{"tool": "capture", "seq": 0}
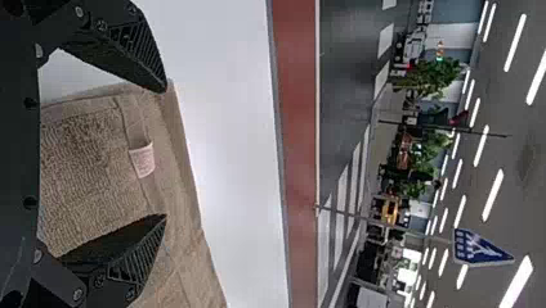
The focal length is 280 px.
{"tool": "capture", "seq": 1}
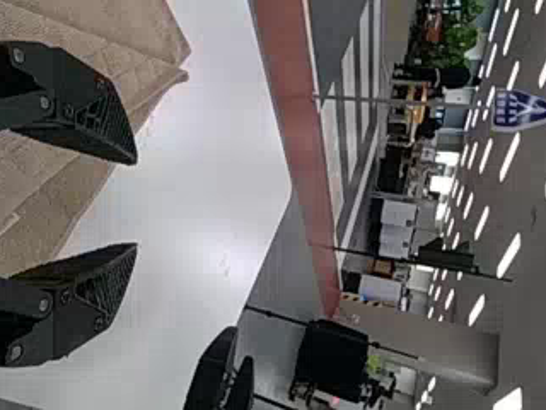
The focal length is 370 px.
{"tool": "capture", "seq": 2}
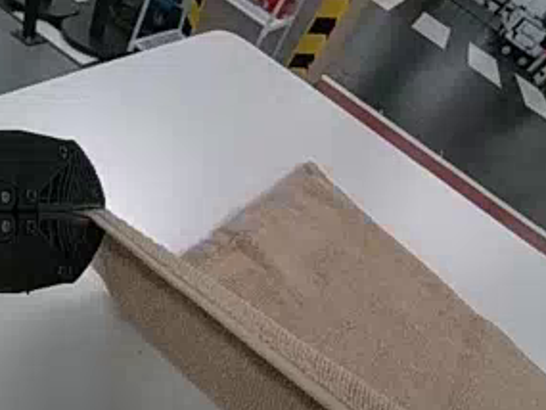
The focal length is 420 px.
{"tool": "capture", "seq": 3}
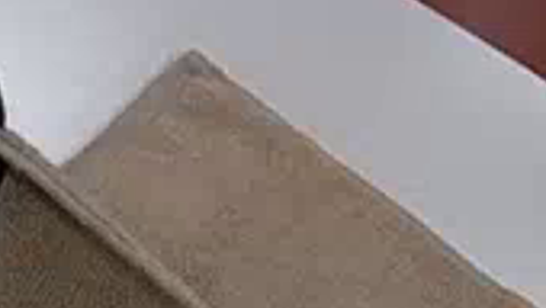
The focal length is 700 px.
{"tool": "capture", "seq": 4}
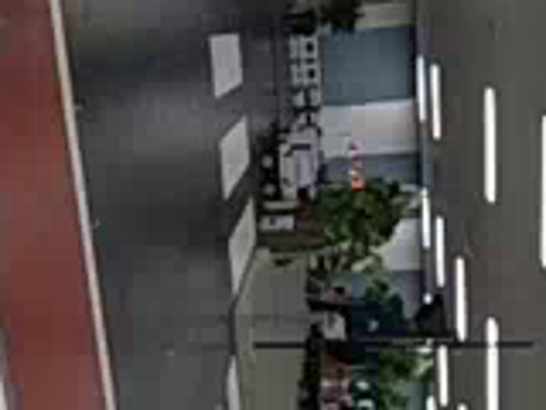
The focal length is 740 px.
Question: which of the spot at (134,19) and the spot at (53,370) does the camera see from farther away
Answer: Farther: the spot at (134,19)

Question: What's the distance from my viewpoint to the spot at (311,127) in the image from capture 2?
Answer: That's 47 centimetres.

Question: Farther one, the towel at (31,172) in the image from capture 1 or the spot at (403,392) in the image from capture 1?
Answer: the spot at (403,392) in the image from capture 1

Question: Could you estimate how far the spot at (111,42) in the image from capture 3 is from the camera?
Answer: It's roughly 36 centimetres from the lens.

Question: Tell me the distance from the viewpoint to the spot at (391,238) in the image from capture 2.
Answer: The spot at (391,238) in the image from capture 2 sits about 39 centimetres away.

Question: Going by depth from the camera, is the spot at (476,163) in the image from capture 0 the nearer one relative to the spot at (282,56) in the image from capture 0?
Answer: Nope.

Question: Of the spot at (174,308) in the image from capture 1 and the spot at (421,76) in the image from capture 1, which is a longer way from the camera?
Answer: Looks like the spot at (421,76) in the image from capture 1.

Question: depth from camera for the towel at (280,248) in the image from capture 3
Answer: 32 centimetres.

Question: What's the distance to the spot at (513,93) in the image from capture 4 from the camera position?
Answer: The camera is 763 centimetres from the spot at (513,93) in the image from capture 4.

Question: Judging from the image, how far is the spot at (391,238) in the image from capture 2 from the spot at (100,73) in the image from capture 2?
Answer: About 30 centimetres.

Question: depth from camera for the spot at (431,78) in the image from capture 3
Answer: Around 46 centimetres.

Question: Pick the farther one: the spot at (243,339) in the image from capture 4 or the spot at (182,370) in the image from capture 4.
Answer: The spot at (243,339) in the image from capture 4, I'd say.

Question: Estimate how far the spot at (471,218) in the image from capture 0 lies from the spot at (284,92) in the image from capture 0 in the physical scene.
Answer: The distance is about 702 centimetres.

